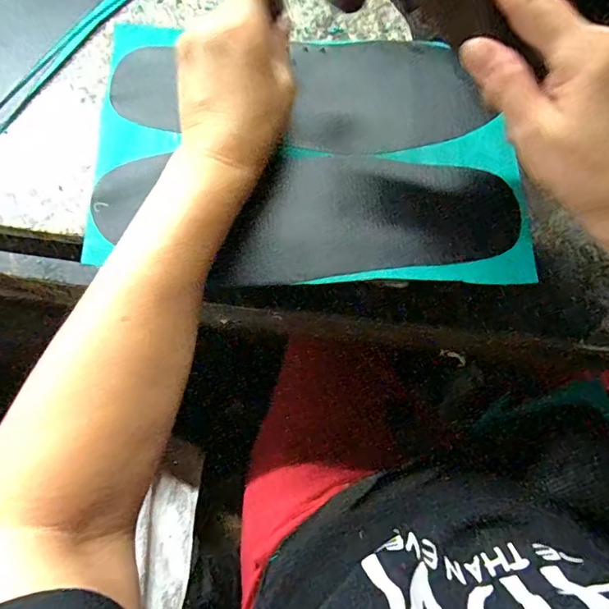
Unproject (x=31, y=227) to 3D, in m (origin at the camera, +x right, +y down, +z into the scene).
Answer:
(-0.194, -0.054, 0.335)

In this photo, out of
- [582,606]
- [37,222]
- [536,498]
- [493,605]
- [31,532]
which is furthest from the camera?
[536,498]

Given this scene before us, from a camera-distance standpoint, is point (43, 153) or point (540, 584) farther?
point (43, 153)

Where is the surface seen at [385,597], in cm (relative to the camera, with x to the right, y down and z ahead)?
(4.1, 14.9, 24.1)

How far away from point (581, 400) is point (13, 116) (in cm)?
51.7

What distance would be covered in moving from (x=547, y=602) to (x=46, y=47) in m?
0.49

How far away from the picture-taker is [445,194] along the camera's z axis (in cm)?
32.5

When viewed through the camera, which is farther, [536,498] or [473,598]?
[536,498]

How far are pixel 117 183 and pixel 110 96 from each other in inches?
2.66

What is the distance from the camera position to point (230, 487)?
528mm

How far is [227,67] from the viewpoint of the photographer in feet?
0.86

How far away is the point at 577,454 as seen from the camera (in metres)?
0.40

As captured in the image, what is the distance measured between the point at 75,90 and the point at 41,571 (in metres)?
0.34

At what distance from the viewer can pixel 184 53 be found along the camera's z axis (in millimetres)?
275

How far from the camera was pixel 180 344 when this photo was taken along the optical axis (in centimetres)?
25.2

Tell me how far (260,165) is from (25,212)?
183 millimetres

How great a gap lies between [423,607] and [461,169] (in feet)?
0.87

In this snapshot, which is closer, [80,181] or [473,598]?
[473,598]

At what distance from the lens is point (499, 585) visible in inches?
10.58

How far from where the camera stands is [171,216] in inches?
10.07

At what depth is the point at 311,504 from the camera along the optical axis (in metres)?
0.45

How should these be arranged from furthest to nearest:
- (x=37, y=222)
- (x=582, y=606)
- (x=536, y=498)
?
(x=536, y=498) > (x=37, y=222) > (x=582, y=606)

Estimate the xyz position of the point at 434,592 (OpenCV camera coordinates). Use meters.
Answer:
(0.073, 0.162, 0.266)
